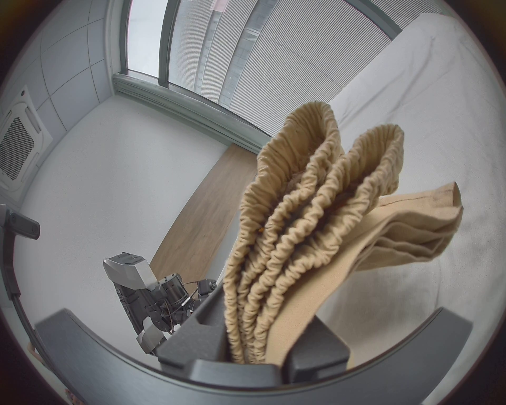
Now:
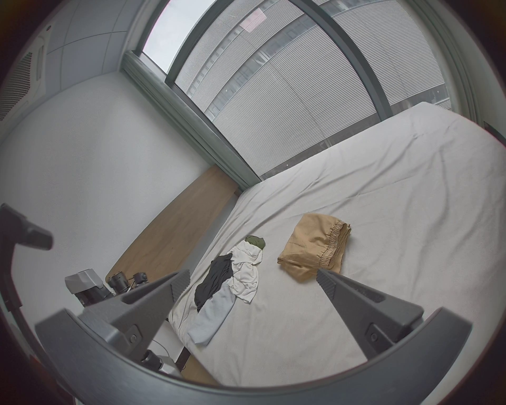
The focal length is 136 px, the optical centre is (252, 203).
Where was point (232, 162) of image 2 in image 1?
[249, 135]
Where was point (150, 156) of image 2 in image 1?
[166, 154]
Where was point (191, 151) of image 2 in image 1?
[206, 137]
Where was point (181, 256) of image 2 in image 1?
[214, 243]
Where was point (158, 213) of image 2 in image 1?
[184, 204]
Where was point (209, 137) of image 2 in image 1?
[217, 117]
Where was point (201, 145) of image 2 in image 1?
[213, 128]
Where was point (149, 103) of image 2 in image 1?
[153, 109]
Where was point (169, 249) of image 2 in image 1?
[201, 238]
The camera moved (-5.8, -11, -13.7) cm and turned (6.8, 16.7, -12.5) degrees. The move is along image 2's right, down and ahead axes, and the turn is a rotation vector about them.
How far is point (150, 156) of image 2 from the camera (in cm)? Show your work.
Match in image 1: (166, 154)
Lens distortion: too large to triangulate
Depth by eye: about 105.4 cm
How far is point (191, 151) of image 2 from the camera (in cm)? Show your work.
Match in image 1: (206, 137)
Lens distortion: too large to triangulate
Depth by eye: about 139.4 cm
